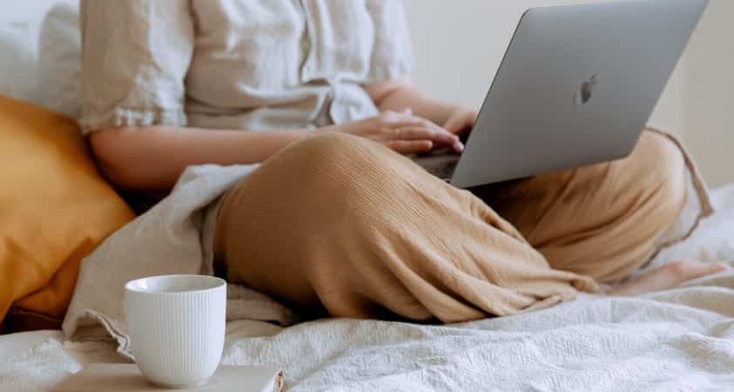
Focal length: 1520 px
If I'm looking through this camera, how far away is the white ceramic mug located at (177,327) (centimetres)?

approximately 140.5 cm

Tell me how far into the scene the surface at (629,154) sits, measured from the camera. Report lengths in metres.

approximately 2.093 m

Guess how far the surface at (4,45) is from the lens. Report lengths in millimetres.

approximately 2067 mm

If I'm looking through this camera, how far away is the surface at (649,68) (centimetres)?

approximately 196.5 cm

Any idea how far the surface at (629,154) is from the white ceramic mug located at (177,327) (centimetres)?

approximately 89.0 cm

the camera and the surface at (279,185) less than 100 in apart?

yes

